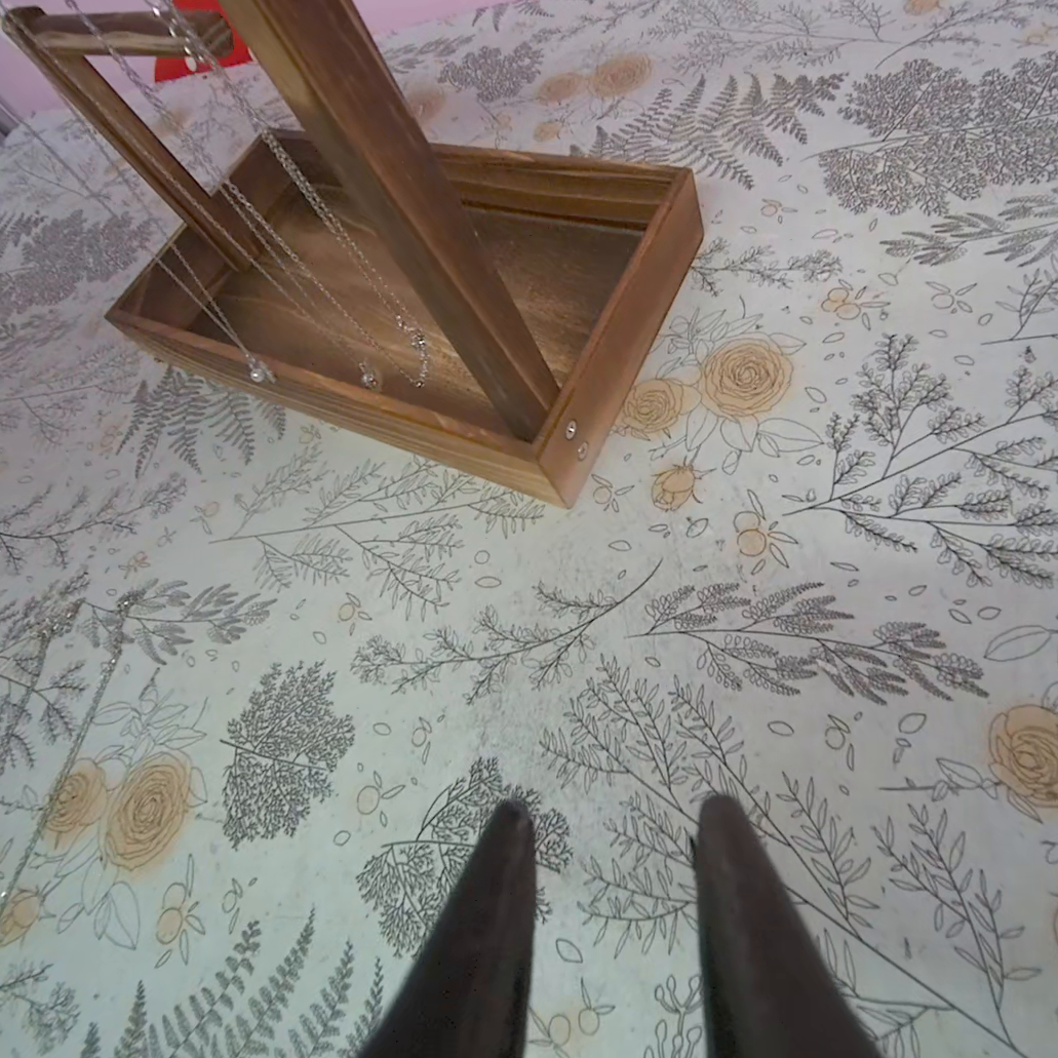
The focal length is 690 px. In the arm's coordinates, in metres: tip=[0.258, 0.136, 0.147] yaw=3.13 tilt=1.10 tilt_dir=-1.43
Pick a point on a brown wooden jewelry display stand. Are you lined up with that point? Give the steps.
Brown wooden jewelry display stand: pixel (536, 253)
Where the gripper would land, going straight down: (742, 913)
Offset right in the picture ≈ -0.078 m
Offset up in the picture ≈ 0.276 m
Picture right, in the arm's axes = (cos(yaw), sin(yaw)) = (cos(3.13), sin(3.13)) = (-1.000, 0.012)
Picture up, in the arm's axes = (-sin(yaw), cos(yaw)) = (-0.012, -1.000)
Move = offset right * picture right + offset up * picture up = -0.078 * (-1.000, 0.012) + 0.276 * (-0.012, -1.000) = (0.075, -0.277) m
Target = tip + move = (0.258, 0.136) + (0.075, -0.277) = (0.333, -0.141) m
Distance to move = sqrt(0.075^2 + (-0.277)^2) = 0.287 m
Lined up (within 0.02 m)? 0.287 >= 0.02, so no
